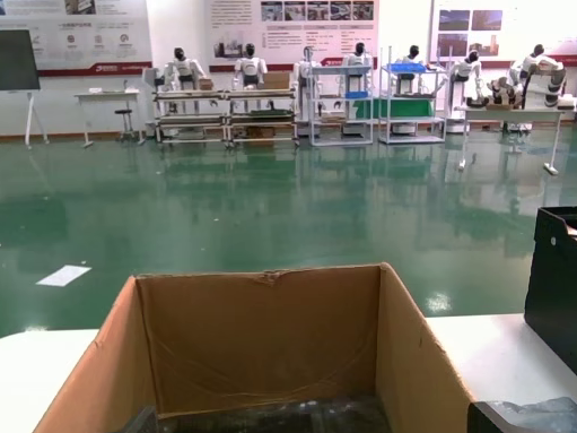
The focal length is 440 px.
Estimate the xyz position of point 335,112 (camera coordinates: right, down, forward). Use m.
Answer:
(0.749, -1.630, 7.029)

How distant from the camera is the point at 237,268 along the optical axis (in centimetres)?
258.3

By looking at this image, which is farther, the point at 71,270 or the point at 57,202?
the point at 57,202

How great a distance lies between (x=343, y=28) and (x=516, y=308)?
20.359ft

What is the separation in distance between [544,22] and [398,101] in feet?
9.124

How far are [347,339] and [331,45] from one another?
745.5 centimetres

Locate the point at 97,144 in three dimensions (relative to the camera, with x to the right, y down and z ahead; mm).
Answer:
(-2996, -1131, 7035)

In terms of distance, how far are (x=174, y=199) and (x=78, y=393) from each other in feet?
12.499

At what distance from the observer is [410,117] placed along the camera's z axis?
6614 millimetres

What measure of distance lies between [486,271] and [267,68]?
553.8 centimetres

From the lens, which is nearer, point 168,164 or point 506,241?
point 506,241

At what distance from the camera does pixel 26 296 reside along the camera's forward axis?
7.632 ft

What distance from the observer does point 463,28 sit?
6.938 m

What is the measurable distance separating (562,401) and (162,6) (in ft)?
25.394

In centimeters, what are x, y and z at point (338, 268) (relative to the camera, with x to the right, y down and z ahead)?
(4.7, 4.9, 41.7)

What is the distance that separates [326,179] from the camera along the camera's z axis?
4.528 m

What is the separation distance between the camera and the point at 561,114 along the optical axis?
4.279 metres

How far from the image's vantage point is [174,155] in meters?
5.978

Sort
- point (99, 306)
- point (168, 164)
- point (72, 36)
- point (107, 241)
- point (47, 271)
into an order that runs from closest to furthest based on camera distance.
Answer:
point (99, 306) < point (47, 271) < point (107, 241) < point (168, 164) < point (72, 36)

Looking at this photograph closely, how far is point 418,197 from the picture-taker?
382.5 cm

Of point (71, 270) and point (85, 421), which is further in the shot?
point (71, 270)

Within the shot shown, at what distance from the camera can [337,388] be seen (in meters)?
0.462

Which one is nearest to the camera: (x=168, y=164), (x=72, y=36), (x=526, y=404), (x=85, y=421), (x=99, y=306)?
(x=85, y=421)
